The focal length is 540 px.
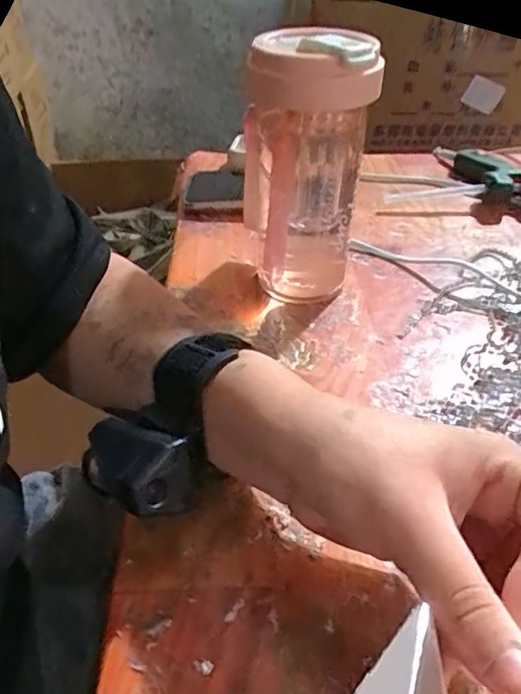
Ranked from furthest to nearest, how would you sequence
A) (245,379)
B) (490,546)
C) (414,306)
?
(414,306), (245,379), (490,546)

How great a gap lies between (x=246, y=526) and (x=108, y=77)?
6.997 feet

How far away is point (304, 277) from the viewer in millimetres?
454

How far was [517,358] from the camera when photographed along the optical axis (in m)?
0.369

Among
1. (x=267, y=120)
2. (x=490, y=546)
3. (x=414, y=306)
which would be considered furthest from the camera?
(x=414, y=306)

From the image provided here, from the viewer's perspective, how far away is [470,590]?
0.163 m

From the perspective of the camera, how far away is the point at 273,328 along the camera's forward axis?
1.353 ft

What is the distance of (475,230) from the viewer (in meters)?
0.537

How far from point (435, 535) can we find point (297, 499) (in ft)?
0.217

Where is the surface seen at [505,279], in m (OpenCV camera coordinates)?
(0.203, -0.056, 0.444)

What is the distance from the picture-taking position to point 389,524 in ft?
0.594

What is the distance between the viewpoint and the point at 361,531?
18.9 cm

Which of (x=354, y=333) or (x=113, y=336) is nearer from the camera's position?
(x=113, y=336)

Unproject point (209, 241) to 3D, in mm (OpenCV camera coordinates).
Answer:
(-50, -102, 518)

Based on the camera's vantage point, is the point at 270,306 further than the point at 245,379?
Yes

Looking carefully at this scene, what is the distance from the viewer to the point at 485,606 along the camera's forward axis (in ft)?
0.525

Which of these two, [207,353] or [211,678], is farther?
[207,353]

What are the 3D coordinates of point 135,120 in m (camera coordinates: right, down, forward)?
(-0.499, -0.901, 2.132)

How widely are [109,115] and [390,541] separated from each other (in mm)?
2225

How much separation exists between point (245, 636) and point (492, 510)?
11.7 centimetres

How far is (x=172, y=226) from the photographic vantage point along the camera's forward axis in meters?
1.440
